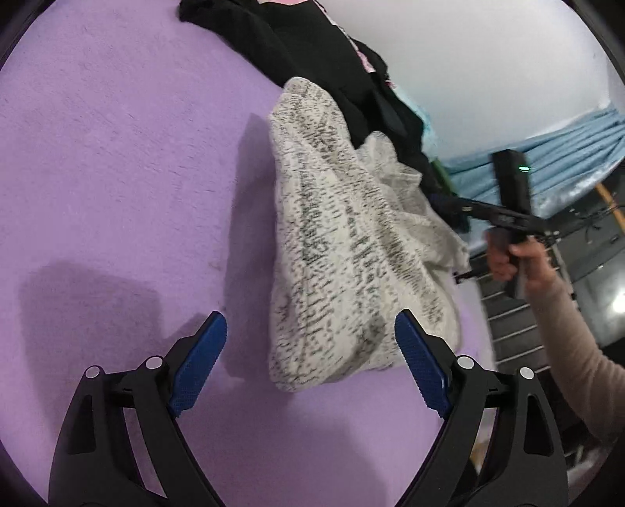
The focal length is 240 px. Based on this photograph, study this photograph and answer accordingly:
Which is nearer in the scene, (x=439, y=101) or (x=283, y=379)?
(x=283, y=379)

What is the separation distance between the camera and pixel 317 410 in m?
0.162

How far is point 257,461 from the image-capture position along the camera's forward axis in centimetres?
10.7

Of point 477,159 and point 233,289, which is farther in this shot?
point 477,159

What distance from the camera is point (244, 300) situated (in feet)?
0.514

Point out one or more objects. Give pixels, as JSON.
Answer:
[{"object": "grey sweater", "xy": [343, 242]}]

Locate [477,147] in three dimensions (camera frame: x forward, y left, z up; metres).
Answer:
(1.179, -1.077, 0.710)

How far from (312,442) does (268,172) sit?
0.801ft

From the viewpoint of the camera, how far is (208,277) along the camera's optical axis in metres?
0.144

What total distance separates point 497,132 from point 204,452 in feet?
5.845

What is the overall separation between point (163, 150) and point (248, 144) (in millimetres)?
97

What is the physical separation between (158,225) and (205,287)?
5.1 cm

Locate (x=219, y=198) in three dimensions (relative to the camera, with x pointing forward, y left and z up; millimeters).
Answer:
(175, 72, 45)

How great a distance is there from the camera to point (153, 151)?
142 millimetres

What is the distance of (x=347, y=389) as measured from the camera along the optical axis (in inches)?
7.52

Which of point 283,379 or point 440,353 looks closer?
point 440,353

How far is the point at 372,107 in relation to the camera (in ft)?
1.647

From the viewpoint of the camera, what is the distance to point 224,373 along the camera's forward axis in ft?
0.405
